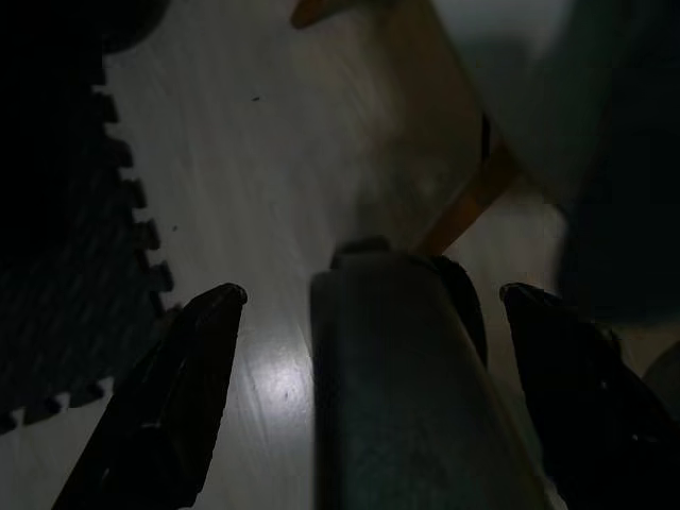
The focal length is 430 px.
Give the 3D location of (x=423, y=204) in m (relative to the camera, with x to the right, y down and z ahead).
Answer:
(0.094, -0.057, 0.511)

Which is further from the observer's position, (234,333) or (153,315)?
(153,315)

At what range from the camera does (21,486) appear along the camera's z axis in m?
0.443

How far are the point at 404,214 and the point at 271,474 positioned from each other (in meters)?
0.323

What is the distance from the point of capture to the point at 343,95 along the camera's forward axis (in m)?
0.518

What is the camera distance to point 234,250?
48.7 centimetres

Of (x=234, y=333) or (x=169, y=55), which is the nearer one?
(x=234, y=333)

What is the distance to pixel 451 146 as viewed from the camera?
1.695 feet

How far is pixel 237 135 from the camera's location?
50.5cm

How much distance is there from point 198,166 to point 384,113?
0.743 ft

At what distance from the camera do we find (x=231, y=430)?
1.533 ft

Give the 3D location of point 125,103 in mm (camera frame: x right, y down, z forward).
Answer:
(-251, -173, 499)

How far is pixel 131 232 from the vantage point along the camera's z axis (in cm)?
47.6

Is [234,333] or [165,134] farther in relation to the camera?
[165,134]

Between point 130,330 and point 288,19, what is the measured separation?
0.404 m

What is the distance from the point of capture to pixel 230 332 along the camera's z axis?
0.347ft

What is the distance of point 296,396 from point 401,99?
0.367 m
